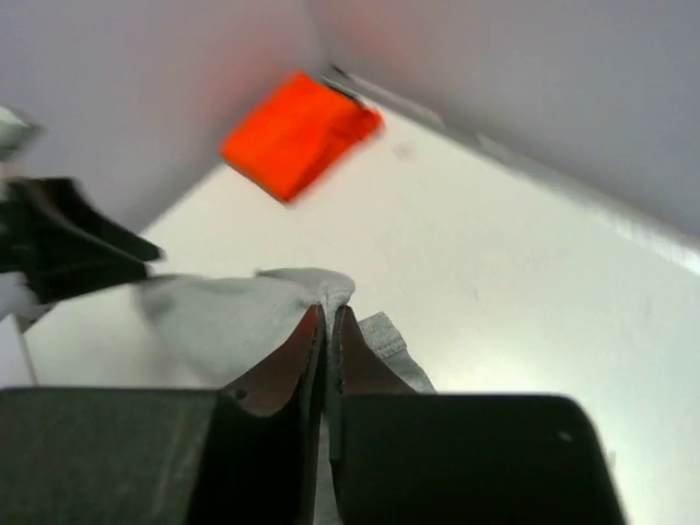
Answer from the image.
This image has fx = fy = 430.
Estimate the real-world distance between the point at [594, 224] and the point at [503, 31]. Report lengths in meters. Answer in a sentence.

distance from the point at [594, 224] to the point at [503, 31] is roughly 0.238m

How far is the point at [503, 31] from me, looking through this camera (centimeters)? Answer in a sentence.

The camera is separated from the point at [503, 31] by 46.6cm.

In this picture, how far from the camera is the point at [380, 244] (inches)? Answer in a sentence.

In camera coordinates, the point at [380, 244] has a depth of 22.1in.

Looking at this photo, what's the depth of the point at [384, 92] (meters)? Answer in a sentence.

In this image, the depth of the point at [384, 92] is roughly 0.712m.

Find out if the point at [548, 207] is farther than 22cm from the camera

Yes.

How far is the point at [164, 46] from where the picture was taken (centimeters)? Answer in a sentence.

The point at [164, 46] is at a depth of 65.9cm.

